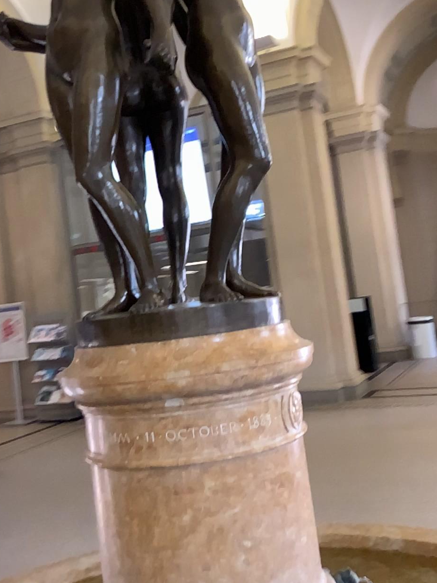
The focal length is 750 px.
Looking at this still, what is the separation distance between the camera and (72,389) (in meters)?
1.49

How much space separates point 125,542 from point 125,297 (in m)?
0.46

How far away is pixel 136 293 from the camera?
148 cm

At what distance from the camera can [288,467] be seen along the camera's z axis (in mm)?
1477

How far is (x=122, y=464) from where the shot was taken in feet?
4.70

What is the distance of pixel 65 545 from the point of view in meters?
2.50

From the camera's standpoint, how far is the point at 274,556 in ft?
4.69

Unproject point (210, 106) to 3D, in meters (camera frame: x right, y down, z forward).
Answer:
(-0.01, -0.37, 1.49)

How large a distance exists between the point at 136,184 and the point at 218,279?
294mm

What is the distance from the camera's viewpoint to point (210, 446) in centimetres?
140

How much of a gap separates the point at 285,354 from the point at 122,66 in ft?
2.19

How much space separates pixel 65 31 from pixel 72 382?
693 millimetres

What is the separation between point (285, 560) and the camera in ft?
4.74

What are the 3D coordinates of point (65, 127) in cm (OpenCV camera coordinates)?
(-30, -32, 145)

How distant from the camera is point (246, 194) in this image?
58.2 inches

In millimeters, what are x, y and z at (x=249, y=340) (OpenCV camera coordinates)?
(58, 90, 1409)
